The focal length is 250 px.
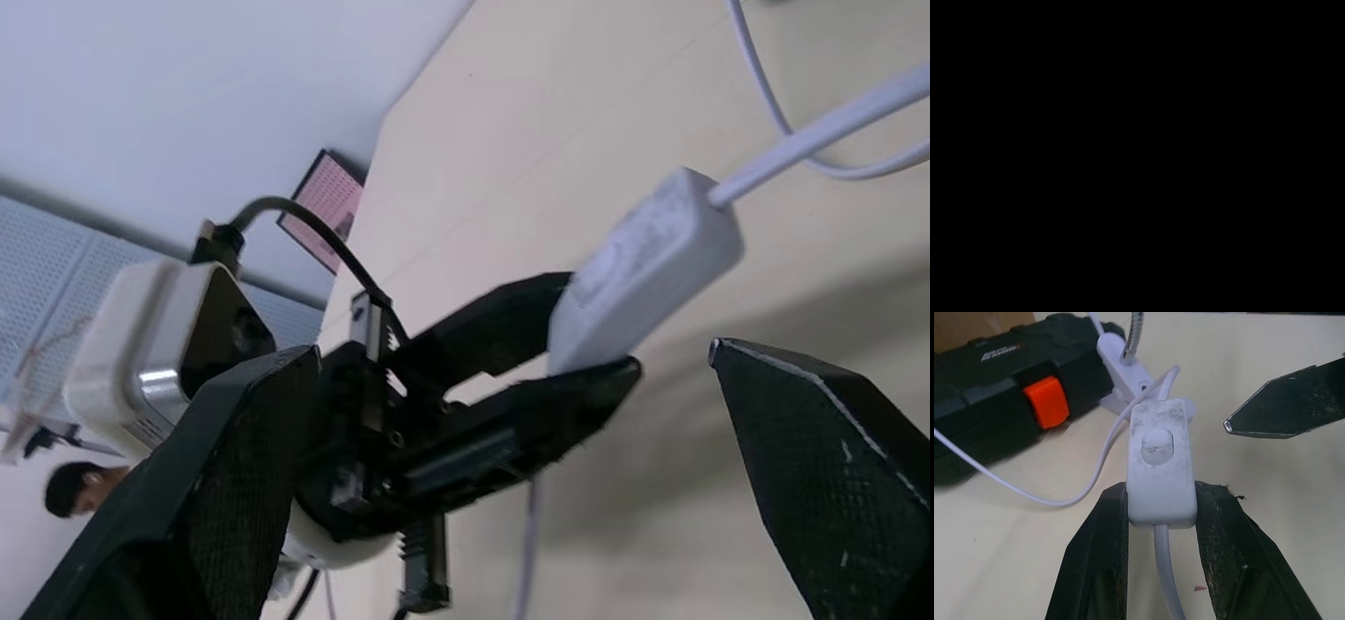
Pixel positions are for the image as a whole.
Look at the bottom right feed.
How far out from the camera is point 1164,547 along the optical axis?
89 millimetres

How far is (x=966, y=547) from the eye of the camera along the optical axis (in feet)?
0.56

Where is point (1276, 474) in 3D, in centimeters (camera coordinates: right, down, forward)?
(10.8, 0.6, 19.9)

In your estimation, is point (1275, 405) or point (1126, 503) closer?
point (1126, 503)

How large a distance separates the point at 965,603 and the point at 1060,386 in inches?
6.64

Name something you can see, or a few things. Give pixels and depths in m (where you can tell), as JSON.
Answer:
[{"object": "small white switch", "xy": [1161, 462], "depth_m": 0.096}, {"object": "thin white cord", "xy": [1061, 503]}]

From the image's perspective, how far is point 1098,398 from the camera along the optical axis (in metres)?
0.26

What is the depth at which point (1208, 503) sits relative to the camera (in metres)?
0.08

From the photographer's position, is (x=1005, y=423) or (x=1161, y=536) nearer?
(x=1161, y=536)

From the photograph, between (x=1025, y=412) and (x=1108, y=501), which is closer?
(x=1108, y=501)

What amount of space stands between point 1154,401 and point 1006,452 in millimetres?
161

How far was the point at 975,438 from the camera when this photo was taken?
189 mm

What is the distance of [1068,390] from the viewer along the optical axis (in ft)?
0.74

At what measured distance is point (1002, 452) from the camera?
214 mm

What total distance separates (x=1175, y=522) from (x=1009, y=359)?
0.21 m

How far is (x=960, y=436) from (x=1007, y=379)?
5.4 centimetres

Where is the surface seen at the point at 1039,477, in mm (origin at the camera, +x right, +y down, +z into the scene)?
(-85, 9, 215)

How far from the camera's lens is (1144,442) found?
10.2cm
